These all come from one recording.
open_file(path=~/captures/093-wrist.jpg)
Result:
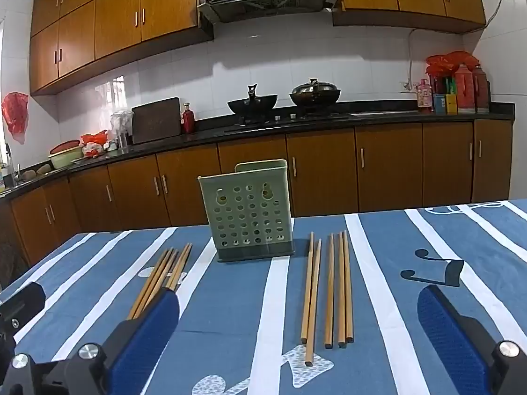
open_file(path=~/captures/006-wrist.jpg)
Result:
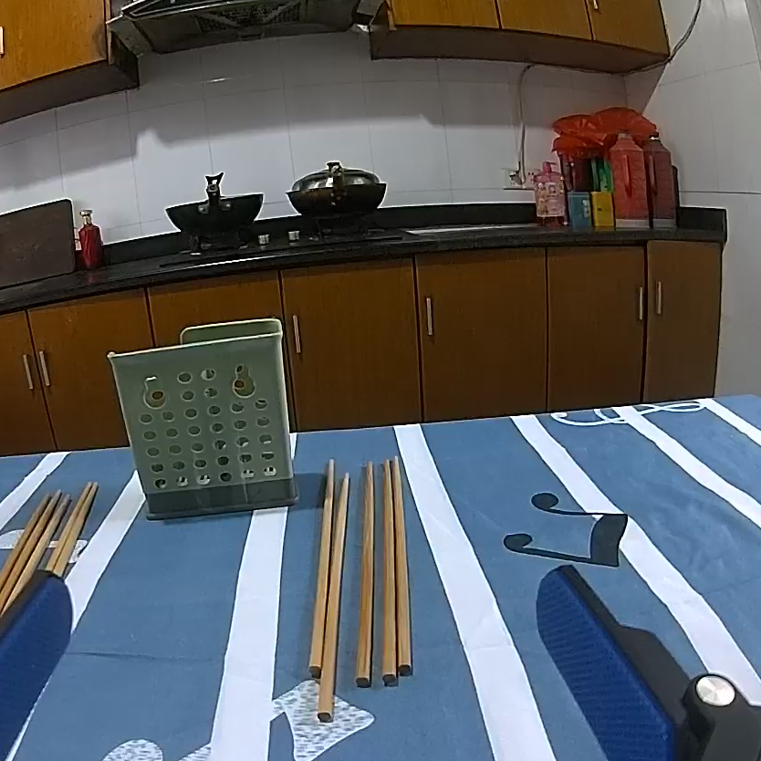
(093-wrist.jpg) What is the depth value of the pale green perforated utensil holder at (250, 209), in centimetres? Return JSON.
{"answer_cm": 42.9}

